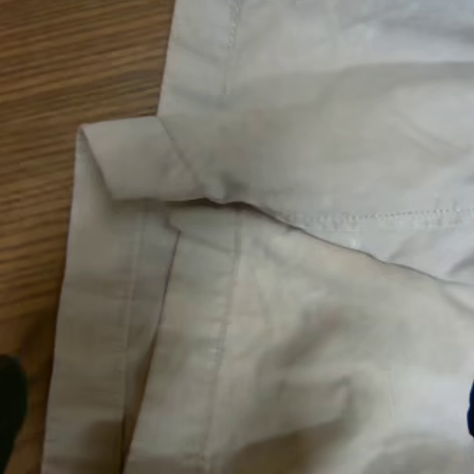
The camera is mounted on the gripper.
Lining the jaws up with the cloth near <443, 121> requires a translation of 8.7 cm right and 1.9 cm up.
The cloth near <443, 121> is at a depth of 21.0 cm.
